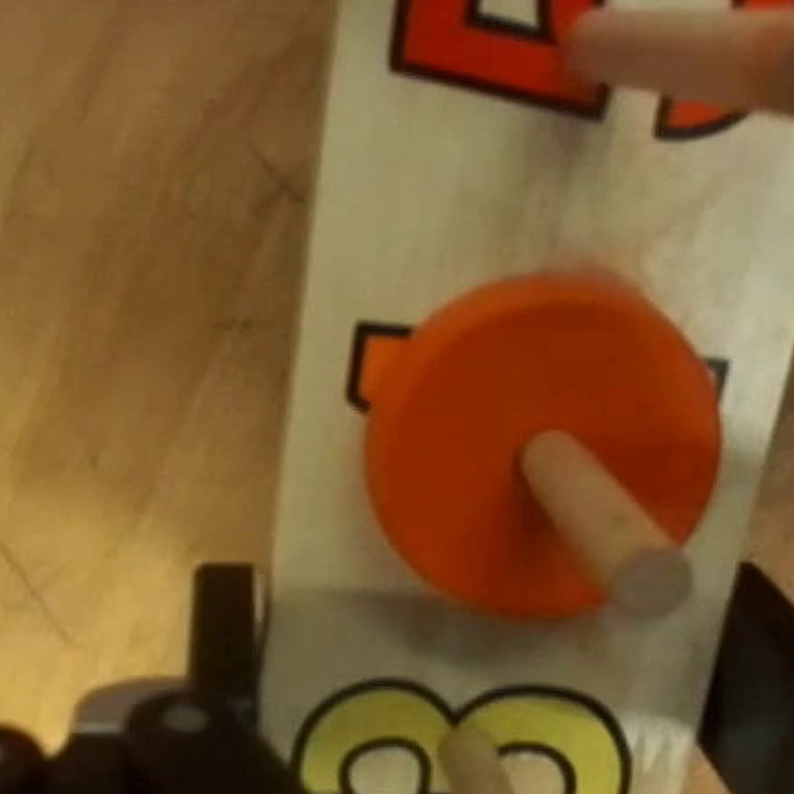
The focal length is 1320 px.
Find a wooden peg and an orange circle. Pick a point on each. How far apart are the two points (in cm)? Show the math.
Wooden peg: at (764, 60), depth ≈ 9.0 cm
Orange circle: at (548, 353), depth ≈ 13.7 cm
Difference in the image plane ≈ 1.6 cm
Depth difference = 13.7 - 9.0 = 4.7 cm
Total distance = sqrt(difference in the image plane^2 + depth difference^2) = sqrt(1.6^2 + 4.7^2) = 5.0 cm
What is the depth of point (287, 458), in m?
0.148
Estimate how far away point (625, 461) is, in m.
0.141
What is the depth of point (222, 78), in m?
0.184
